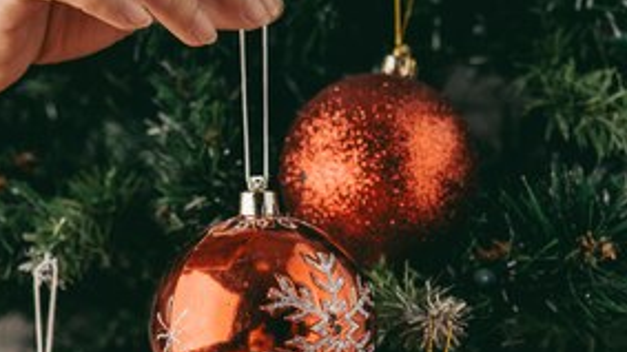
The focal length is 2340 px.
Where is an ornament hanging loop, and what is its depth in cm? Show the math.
Pixel: (255, 180)
Edges: (260, 215), (262, 25)
Size in the image = sqrt((262 - 260)**2 + (215 - 25)**2) = 190 px
Real size ~ 7.1 cm
Distance from the camera = focal length * real size / size in the image = 2340 * 7.1 / 190 = 87.4 cm
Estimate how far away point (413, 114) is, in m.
0.907
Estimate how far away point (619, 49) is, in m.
0.981
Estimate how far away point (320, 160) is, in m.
0.910
